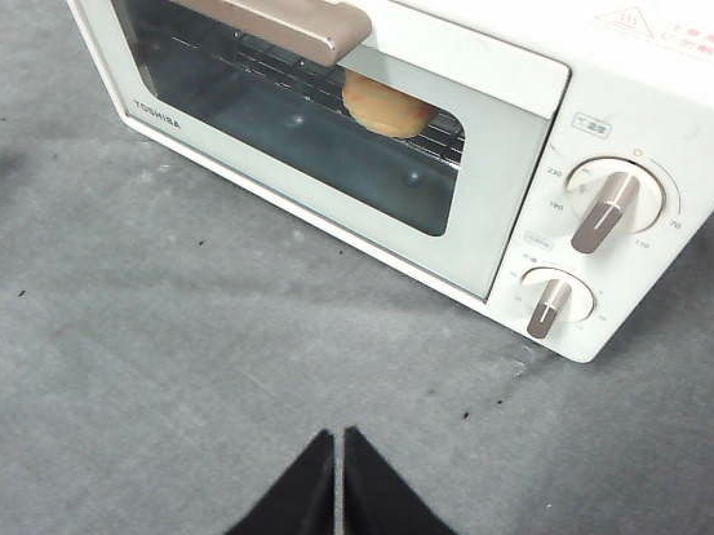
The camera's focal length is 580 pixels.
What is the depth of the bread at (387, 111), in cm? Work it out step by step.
Actual size ~ 4.9 cm
Edges: (343, 93), (423, 127)
Apparent size = sqrt((423 - 343)**2 + (127 - 93)**2) = 87 px
Distance from the camera = focal length * actual size / apparent size = 580 * 4.9 / 87 = 32.7 cm
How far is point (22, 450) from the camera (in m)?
0.34
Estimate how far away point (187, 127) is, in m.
0.40
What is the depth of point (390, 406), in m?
0.35
